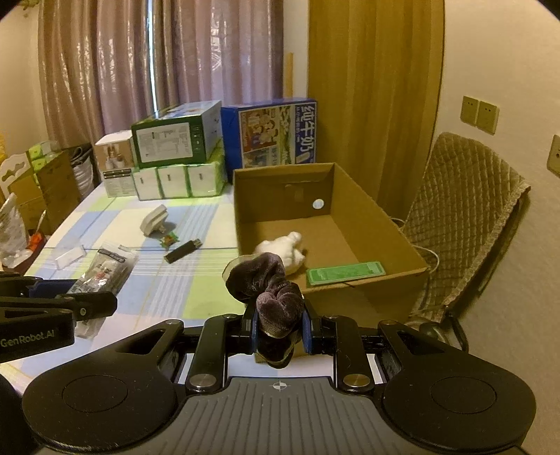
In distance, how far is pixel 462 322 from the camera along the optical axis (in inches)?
28.14

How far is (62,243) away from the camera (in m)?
0.52

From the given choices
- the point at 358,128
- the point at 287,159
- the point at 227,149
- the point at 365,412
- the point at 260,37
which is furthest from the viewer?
the point at 260,37

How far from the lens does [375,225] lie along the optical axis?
1.287ft

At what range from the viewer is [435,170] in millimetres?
760

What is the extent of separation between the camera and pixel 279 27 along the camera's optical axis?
114.2cm

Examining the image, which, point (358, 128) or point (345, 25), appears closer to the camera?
point (345, 25)

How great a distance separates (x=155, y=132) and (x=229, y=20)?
3.768 ft

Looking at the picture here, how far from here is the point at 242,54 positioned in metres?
1.27

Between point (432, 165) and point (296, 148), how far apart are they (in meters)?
0.48

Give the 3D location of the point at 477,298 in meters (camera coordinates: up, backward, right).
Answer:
(-0.178, -0.646, 0.632)

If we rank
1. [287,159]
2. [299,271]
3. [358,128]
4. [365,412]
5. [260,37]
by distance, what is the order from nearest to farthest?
[365,412] → [299,271] → [287,159] → [358,128] → [260,37]

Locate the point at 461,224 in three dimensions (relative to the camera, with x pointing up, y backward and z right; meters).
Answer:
(0.052, -0.645, 0.542)

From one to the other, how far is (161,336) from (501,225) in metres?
0.72

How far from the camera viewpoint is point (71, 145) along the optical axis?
144.9cm

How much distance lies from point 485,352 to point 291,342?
846mm

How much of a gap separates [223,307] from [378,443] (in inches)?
14.99

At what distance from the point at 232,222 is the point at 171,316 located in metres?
0.27

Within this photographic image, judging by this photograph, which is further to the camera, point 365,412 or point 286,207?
point 286,207

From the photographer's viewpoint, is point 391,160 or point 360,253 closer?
point 360,253

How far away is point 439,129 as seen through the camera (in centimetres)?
78.0

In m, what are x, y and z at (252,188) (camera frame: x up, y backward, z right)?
(0.109, -0.526, -0.055)

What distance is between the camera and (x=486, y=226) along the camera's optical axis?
533mm
